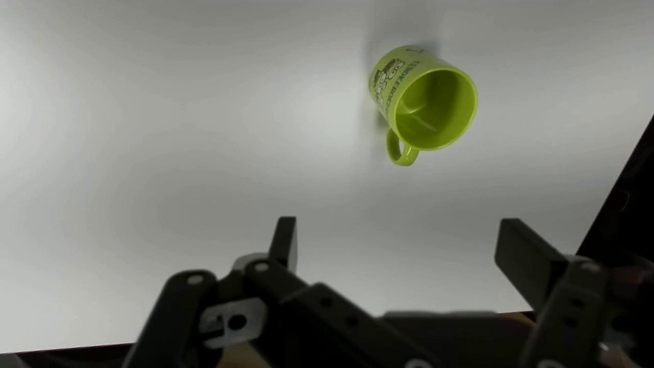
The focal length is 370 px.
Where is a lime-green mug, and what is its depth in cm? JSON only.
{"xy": [423, 92], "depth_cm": 44.3}
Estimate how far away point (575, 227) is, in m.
0.639
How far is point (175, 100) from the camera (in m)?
0.414
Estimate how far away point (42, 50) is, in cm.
36.7
